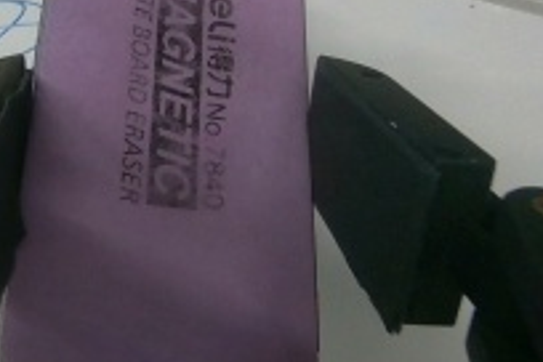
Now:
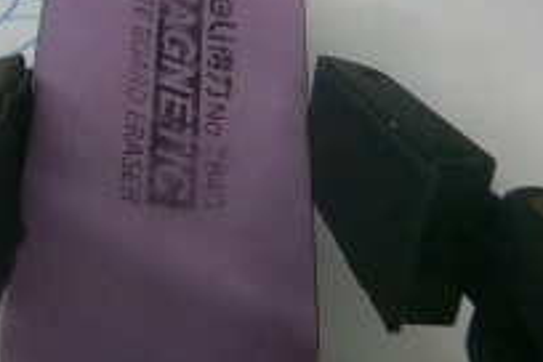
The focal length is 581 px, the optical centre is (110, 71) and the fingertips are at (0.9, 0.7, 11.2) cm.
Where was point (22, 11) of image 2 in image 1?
[29, 19]
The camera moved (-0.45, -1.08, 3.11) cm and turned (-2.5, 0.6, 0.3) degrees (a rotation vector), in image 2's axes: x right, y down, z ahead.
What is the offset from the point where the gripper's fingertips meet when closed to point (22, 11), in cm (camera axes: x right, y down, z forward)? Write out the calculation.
Match in image 1: (29, 19)
Lens distortion: small, but the point shifts too little to triangulate reliably
Depth ~ 22.3 cm
Right of the camera = (x - centre x) * depth / focal length = (22 - 110) * 22.3 / 581 = -3.4 cm
Down from the camera = (y - centre y) * depth / focal length = (11 - 71) * 22.3 / 581 = -2.3 cm
From the fingertips = (right, down, depth) - fingertips = (-3.4, -2.3, 22.3) - (0.9, 0.7, 11.2) = (-4.3, -3.0, 11.1) cm
Between the fingers? no
